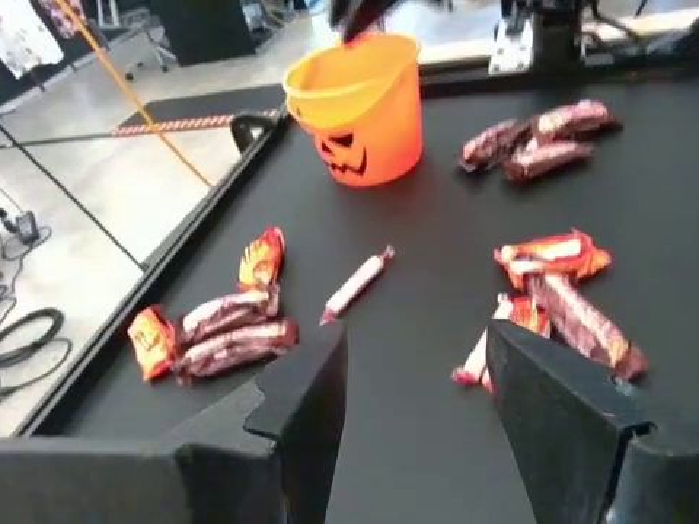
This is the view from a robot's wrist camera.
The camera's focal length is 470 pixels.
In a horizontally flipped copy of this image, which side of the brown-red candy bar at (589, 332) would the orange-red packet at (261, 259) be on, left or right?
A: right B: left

A

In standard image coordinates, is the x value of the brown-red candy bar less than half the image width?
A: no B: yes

A

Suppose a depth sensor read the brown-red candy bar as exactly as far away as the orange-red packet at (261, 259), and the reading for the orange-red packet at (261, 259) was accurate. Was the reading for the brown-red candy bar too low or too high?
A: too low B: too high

B

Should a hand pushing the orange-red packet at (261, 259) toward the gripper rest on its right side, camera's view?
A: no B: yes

A

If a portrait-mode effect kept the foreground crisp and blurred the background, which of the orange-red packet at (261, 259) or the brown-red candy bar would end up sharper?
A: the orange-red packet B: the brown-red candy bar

B

